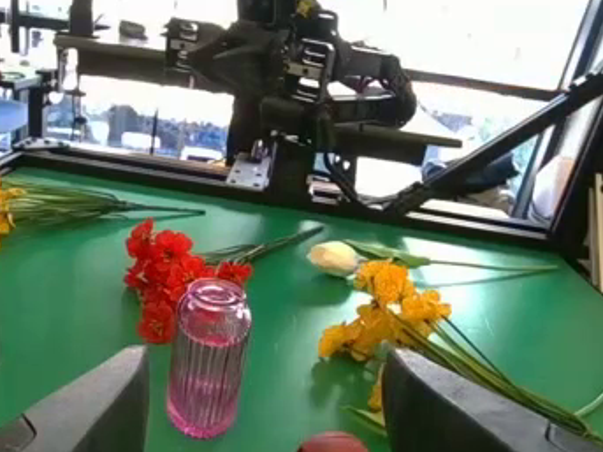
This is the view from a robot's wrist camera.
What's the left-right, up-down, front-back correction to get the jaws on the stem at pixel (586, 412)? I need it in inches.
Right 10.2 inches, down 7.2 inches, forward 10.1 inches
